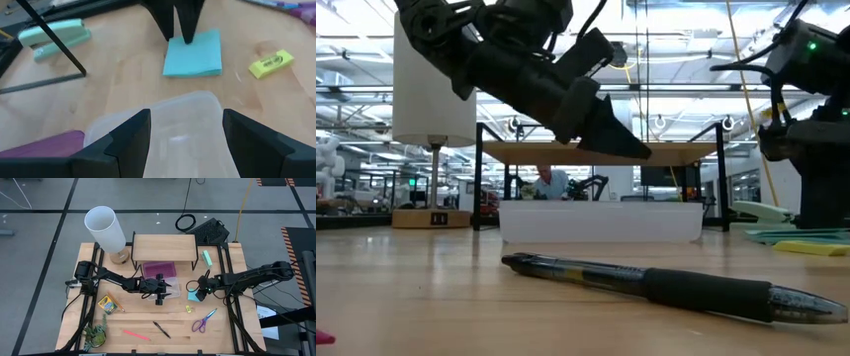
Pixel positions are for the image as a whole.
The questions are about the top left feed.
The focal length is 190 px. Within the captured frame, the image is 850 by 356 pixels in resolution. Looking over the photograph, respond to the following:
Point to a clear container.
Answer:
(181, 124)

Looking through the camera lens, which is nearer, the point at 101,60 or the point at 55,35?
the point at 55,35

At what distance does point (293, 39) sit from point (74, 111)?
31.1cm

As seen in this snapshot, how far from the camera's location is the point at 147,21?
368 millimetres

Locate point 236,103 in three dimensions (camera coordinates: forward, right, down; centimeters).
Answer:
(20.6, 8.7, 1.6)

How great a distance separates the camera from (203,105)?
0.217 m

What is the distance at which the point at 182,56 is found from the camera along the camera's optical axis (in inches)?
10.31

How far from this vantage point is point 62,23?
0.371 meters

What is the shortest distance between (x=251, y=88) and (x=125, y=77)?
0.172 meters

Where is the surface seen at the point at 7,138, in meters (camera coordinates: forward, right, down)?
(0.281, -0.208, 0.068)

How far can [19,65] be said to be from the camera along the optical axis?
0.406m

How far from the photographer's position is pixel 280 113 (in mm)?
185

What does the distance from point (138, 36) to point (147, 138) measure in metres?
0.277

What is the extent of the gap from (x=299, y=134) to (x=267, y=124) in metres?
0.027

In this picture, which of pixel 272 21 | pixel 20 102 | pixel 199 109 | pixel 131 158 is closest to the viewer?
pixel 131 158

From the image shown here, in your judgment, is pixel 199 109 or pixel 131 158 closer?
pixel 131 158

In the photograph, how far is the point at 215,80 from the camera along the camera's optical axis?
23.4 cm

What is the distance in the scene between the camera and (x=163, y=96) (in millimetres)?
243
